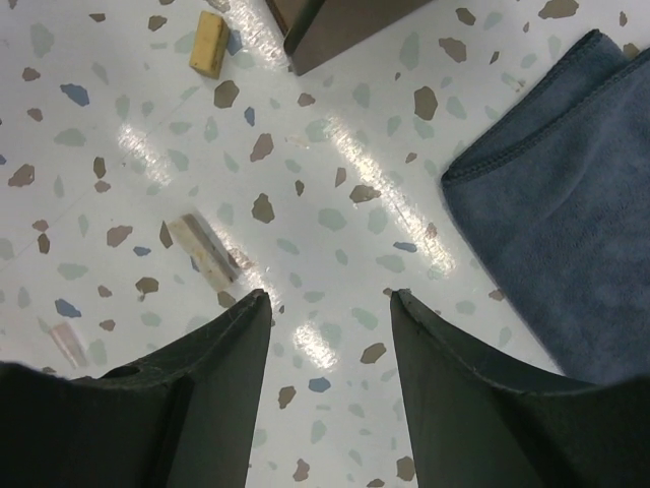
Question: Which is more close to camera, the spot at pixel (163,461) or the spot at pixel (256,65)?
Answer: The spot at pixel (163,461), by the look of it.

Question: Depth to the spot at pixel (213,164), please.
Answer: 26.5 cm, roughly.

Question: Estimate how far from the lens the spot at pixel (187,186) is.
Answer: The spot at pixel (187,186) sits about 26.7 cm away.

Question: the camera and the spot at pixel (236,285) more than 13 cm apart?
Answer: Yep.

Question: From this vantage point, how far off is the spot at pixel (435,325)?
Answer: The spot at pixel (435,325) sits about 10.4 cm away.

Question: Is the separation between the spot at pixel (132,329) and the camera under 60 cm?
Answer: Yep.

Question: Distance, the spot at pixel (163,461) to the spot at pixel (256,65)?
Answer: It's about 24.6 cm.

